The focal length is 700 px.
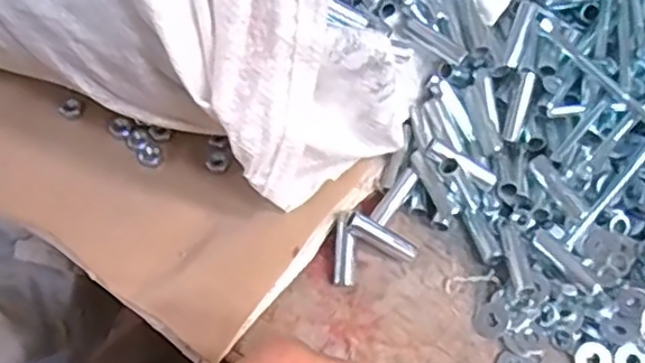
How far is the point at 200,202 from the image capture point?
416 mm

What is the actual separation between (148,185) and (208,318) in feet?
0.327

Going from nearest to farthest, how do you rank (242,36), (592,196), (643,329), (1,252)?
1. (242,36)
2. (643,329)
3. (592,196)
4. (1,252)

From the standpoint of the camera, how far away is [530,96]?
0.420 meters

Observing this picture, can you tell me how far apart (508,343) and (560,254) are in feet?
0.197

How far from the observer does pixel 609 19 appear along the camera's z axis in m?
0.434

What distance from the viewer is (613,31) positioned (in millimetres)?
434

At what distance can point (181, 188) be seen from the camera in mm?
423

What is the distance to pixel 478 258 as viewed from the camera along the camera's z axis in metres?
0.401

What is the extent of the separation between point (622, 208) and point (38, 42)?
0.330 metres

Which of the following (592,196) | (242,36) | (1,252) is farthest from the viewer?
(1,252)

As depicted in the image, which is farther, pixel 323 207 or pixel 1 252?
pixel 1 252

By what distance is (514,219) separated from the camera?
0.412m

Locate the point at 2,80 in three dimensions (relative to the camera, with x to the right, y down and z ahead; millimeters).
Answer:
(-208, -66, 453)

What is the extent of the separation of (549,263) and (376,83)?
14.9 cm

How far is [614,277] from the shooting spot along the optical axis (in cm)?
39.0

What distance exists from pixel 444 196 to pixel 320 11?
147 millimetres

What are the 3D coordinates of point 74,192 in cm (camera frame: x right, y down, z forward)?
(-15.0, 0.6, 42.1)

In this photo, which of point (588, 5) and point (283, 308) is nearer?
point (283, 308)

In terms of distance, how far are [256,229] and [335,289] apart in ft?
0.186

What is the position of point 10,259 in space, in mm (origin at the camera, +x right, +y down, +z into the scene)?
(-303, 76, 677)

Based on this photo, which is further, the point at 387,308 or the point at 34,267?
the point at 34,267

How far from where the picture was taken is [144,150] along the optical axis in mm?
432
